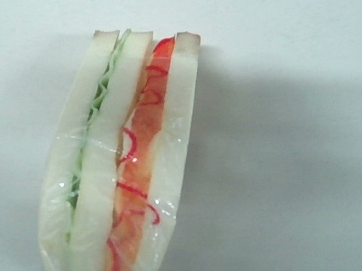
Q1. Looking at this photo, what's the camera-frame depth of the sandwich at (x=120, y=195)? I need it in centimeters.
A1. 12.5

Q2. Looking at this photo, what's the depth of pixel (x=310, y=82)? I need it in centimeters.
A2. 21.6

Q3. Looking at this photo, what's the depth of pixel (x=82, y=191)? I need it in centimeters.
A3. 12.3

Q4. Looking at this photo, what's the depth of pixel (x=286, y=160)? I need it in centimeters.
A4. 22.9

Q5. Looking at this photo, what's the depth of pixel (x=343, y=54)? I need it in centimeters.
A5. 21.2

